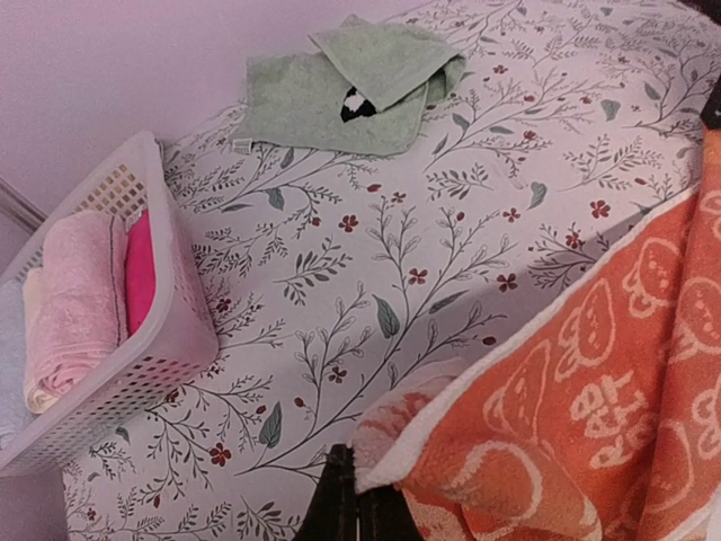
What's the z-distance of pixel (175,241) from the camera, in millimetres? Just the number.
Answer: 267
Which one is deeper in the image, pixel (621,81) or pixel (126,212)?
Answer: pixel (126,212)
Pixel (50,123) vs pixel (117,413), which is nearer the lens?
Answer: pixel (117,413)
how far is pixel (339,64) from pixel (117,413) in real life
(in millimetres) Just the number.
Answer: 391
If I'm looking through this camera, how far away is pixel (339,64), in millimetres? Just the number.
Answer: 369
the depth at pixel (320,156), in millimetres? Just the number.
Answer: 369
Quick check: how far is pixel (175,241) from pixel (50,123), in millimetres? Just the number.
Answer: 376
Pixel (621,81) to pixel (126,212), how far, in millimetres? Just the number.
Answer: 534
